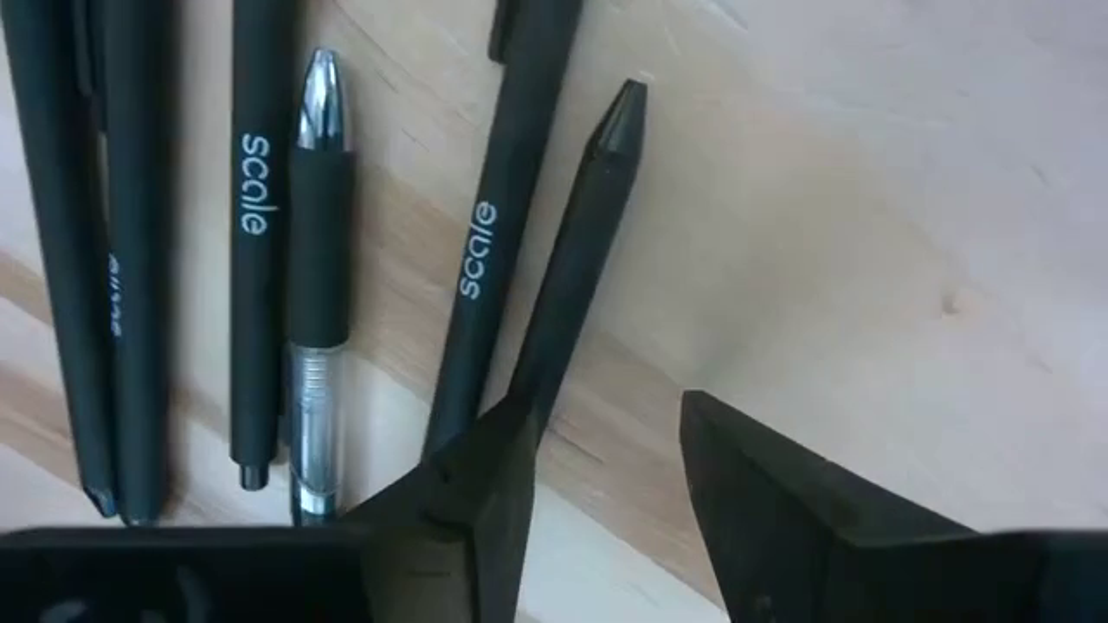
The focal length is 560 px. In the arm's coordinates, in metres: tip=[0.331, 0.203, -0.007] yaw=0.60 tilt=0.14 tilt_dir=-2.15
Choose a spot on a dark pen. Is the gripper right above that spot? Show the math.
Dark pen: pixel (52, 49)
Spot straight below the gripper: (610, 396)
Gap right in the image ≈ -0.097 m
Gap up in the image ≈ 0.064 m
Image right, in the arm's axes = (cos(yaw), sin(yaw)) = (cos(0.60), sin(0.60)) = (0.825, 0.565)
Image up, in the arm's axes = (-sin(yaw), cos(yaw)) = (-0.565, 0.825)
Move = gap right × image right + gap up × image up = -0.097 × (0.825, 0.565) + 0.064 × (-0.565, 0.825) = (-0.116, -0.002) m
Target = tip + move = (0.331, 0.203) + (-0.116, -0.002) = (0.215, 0.201) m
Length of the move = √((-0.116)² + (-0.002)²) = 0.116 m
Lined up (within 0.02 m)? 0.116 ≥ 0.02, so no
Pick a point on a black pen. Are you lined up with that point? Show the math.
Black pen: pixel (251, 450)
Spot straight below the gripper: (610, 396)
Gap right in the image ≈ -0.077 m
Gap up in the image ≈ -0.015 m
Image right, in the arm's axes = (cos(yaw), sin(yaw)) = (cos(0.60), sin(0.60)) = (0.825, 0.565)
Image up, in the arm's axes = (-sin(yaw), cos(yaw)) = (-0.565, 0.825)
Move = gap right × image right + gap up × image up = -0.077 × (0.825, 0.565) + (-0.015) × (-0.565, 0.825) = (-0.055, -0.056) m
Target = tip + move = (0.331, 0.203) + (-0.055, -0.056) = (0.276, 0.147) m
Length of the move = √((-0.055)² + (-0.056)²) = 0.078 m
Lined up (within 0.02 m)? 0.078 ≥ 0.02, so no
